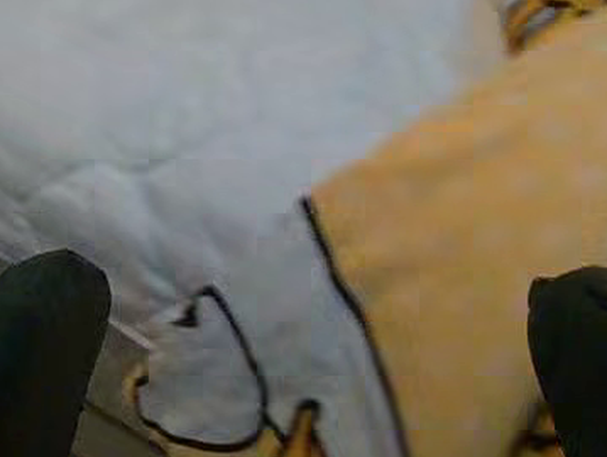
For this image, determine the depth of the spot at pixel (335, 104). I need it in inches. 16.2
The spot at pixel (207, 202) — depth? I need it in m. 0.391
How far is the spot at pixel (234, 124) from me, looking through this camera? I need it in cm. 41.9
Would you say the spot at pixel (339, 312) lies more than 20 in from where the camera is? No.
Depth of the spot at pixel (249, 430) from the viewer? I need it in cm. 34.3
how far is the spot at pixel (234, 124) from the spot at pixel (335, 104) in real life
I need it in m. 0.062
